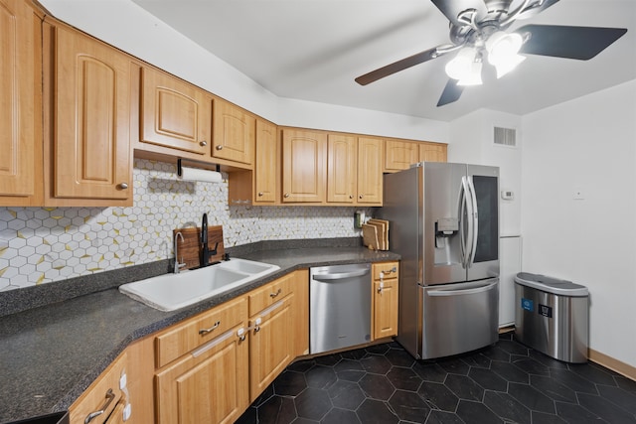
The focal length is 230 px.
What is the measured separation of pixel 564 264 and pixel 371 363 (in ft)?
7.00

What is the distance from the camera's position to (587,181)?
2.14 meters

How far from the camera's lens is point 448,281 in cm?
204

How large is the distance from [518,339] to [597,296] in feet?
2.51

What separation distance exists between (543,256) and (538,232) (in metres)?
0.25

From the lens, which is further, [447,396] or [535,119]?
[535,119]

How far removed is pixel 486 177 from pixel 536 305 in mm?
1310

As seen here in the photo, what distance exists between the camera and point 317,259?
6.75ft

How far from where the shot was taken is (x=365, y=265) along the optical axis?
212cm

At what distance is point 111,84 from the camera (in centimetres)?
109

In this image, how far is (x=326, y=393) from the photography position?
1.69 meters

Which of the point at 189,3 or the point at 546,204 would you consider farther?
the point at 546,204

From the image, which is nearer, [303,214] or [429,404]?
[429,404]

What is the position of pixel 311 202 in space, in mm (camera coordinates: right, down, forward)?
(-64, -99, 2320)

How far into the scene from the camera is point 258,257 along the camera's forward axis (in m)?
2.12

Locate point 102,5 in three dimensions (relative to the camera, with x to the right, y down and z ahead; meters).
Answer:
(-1.00, -0.96, 1.09)

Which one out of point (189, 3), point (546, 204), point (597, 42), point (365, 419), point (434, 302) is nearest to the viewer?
point (597, 42)

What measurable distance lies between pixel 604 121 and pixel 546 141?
16.6 inches

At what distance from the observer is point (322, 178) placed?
236 cm

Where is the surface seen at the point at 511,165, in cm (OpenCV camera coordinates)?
(214, -52, 259)

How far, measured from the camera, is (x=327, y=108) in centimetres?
239

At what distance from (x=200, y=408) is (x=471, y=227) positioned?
229 centimetres

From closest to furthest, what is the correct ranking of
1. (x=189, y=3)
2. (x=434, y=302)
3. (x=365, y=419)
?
(x=189, y=3) → (x=365, y=419) → (x=434, y=302)
